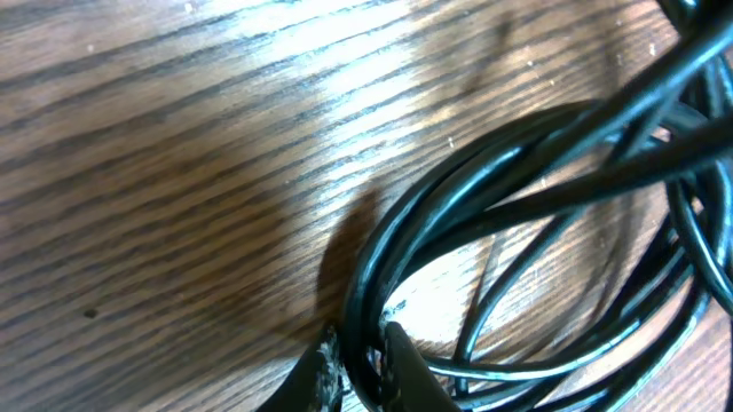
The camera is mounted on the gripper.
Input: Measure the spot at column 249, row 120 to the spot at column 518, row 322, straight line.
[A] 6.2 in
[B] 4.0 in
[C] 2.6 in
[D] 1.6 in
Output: B
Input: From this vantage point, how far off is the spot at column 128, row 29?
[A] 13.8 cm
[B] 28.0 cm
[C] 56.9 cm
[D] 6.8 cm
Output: D
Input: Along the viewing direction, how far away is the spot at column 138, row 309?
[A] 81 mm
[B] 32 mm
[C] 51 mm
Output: A
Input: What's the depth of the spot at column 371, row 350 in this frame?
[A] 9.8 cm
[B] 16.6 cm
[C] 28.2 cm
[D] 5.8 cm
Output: A
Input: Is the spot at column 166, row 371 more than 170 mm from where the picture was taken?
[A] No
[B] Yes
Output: A
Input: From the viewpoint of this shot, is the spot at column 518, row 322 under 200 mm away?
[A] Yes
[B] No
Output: A
